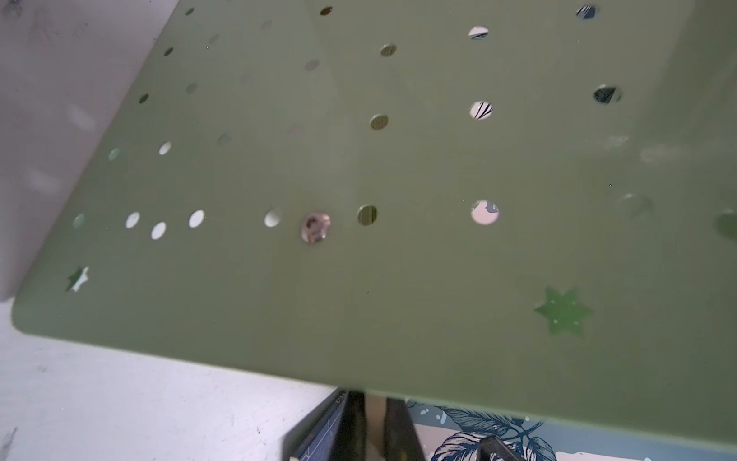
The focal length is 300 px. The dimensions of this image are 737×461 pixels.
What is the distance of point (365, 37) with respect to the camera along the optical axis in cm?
11.1

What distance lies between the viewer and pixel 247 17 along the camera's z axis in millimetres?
142

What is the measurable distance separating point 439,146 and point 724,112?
61mm

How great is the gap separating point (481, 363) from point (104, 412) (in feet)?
0.572

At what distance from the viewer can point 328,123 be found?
0.099 metres

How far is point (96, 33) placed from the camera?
138 mm

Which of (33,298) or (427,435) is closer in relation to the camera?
(33,298)

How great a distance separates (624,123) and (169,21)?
21.3 centimetres

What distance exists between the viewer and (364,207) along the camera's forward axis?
83 millimetres

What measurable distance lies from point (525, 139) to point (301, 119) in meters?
0.070

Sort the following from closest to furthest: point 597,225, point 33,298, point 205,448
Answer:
point 597,225
point 33,298
point 205,448

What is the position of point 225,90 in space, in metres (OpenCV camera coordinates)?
(-0.059, -0.054, 0.124)

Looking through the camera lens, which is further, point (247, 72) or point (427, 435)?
point (427, 435)

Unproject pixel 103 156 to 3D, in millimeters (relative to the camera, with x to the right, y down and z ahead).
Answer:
(-114, -30, 132)

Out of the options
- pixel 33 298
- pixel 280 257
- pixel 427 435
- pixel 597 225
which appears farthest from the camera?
pixel 427 435

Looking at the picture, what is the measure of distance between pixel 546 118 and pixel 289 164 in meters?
0.074

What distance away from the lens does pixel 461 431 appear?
2.661 ft

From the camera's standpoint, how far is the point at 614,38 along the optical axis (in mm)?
80

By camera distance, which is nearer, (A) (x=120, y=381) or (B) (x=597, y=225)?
(B) (x=597, y=225)

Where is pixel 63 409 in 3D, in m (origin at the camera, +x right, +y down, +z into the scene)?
(-0.126, 0.069, 0.129)

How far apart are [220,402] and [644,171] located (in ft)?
0.809

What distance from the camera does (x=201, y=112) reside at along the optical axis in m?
0.123

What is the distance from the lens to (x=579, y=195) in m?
0.067
